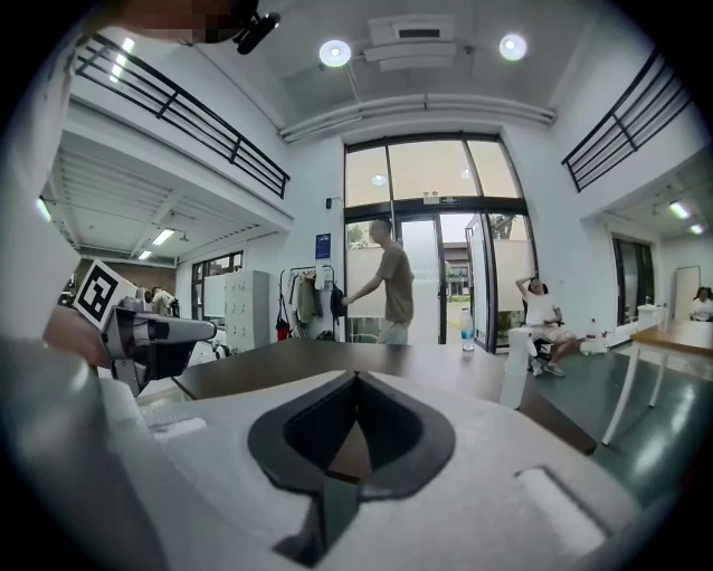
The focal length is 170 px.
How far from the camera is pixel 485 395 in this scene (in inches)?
13.80

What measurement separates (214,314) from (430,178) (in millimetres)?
6368

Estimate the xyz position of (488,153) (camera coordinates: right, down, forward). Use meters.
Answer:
(2.652, -2.686, 2.364)

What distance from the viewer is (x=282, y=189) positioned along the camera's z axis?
302.7cm

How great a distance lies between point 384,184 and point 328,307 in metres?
2.480

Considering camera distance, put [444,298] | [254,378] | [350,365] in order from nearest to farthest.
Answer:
[254,378] → [350,365] → [444,298]

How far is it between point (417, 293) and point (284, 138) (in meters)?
4.330

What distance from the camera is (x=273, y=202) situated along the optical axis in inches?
97.74

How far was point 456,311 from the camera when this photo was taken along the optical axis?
280.7cm

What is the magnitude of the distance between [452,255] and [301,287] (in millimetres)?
2643

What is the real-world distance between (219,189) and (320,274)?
1.813 m

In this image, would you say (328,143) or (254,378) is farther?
(328,143)

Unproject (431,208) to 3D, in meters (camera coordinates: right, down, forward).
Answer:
(1.275, -1.317, 2.595)

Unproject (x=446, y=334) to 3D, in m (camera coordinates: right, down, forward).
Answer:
(1.502, 0.821, 2.567)

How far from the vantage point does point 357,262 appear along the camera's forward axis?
3.007 meters

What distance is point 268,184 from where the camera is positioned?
2701 mm

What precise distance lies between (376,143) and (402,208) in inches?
68.69

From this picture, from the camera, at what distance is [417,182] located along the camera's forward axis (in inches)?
107.49

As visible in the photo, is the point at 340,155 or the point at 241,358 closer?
the point at 241,358

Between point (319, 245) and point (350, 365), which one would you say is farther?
point (319, 245)

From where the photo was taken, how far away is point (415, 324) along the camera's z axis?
267.9 cm

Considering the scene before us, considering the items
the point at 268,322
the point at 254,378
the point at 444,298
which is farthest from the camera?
the point at 268,322

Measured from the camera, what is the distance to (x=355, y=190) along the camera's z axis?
3055 millimetres
